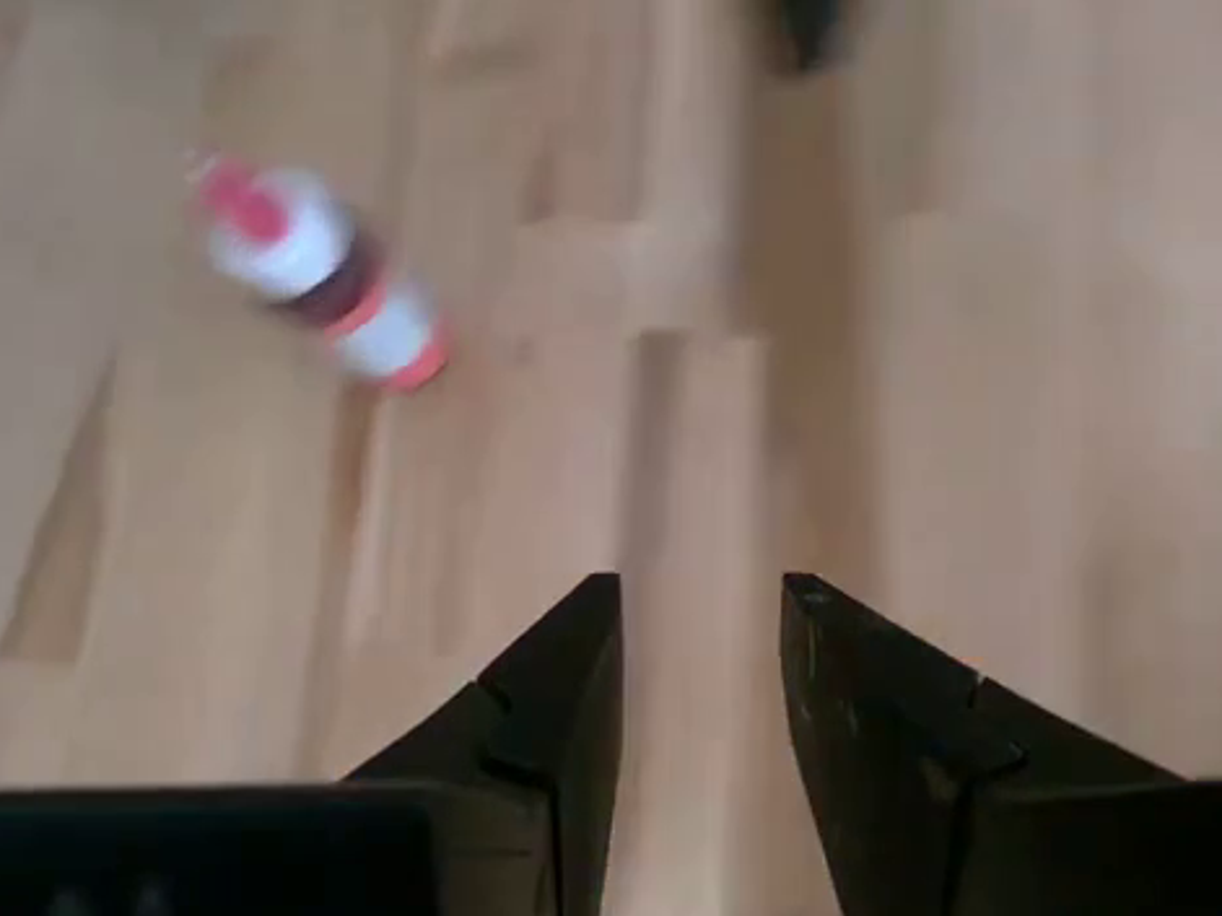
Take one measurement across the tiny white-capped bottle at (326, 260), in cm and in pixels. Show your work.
True size: about 2.9 cm
Endpoints: (286, 313), (354, 224)
Size in pixels = sqrt((354 - 286)^2 + (313 - 224)^2) = 112 px
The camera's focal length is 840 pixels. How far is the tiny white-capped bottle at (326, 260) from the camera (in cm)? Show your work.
Distance = focal length * true size / size in pixels = 840 * 2.9 / 112 = 21.8 cm
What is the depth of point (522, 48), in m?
0.32
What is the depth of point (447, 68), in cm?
31.7
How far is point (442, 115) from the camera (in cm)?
31.3
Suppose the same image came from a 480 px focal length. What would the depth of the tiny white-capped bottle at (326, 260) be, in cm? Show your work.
Distance = focal length * true size / size in pixels = 480 * 2.9 / 112 = 12.4 cm
